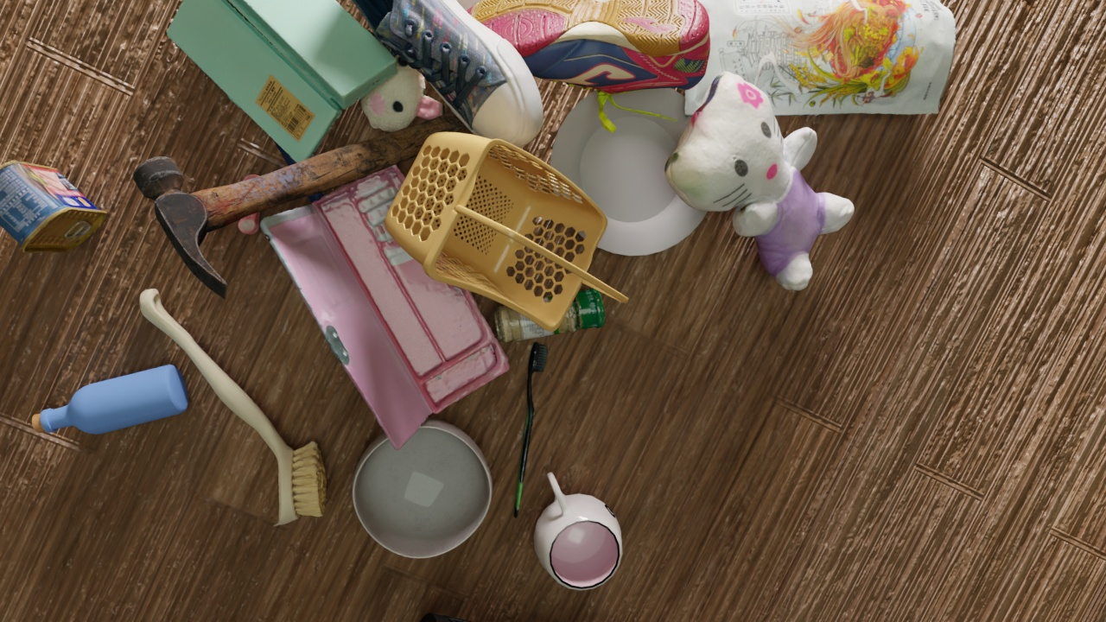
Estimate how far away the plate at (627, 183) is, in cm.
80.2
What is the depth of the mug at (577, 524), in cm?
81.0
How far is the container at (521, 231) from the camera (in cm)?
69.3
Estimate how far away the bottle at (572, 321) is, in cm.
79.7
